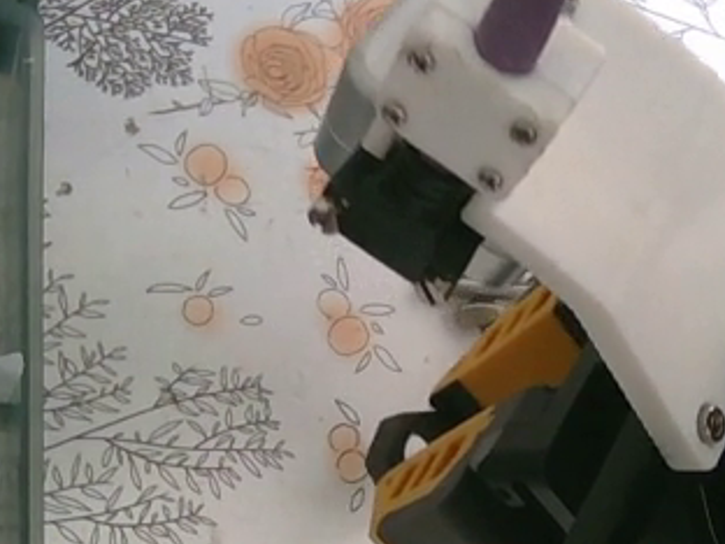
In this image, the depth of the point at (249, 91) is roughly 271mm.
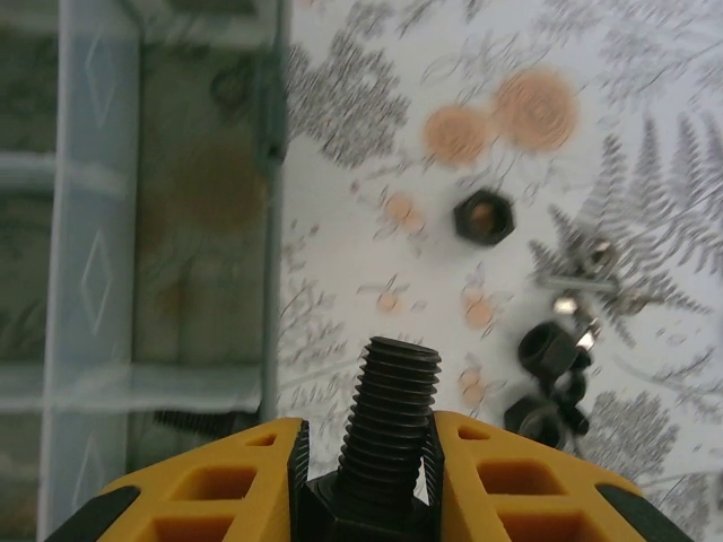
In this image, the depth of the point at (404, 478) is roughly 82mm.
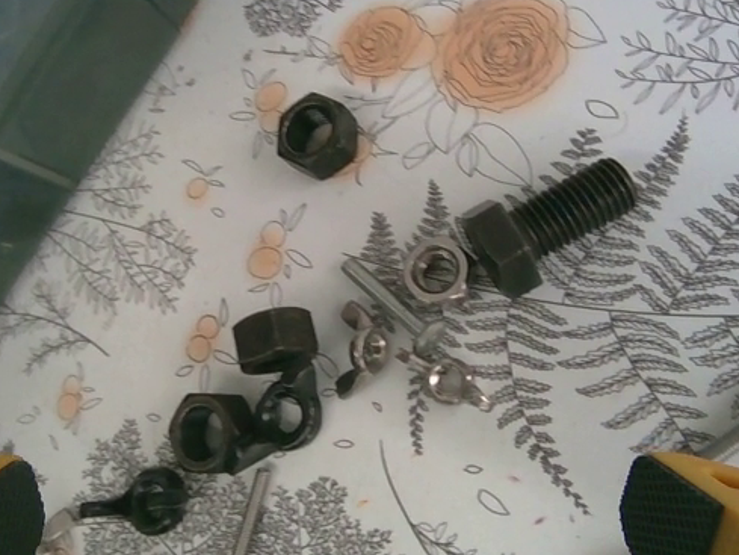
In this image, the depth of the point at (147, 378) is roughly 204mm.
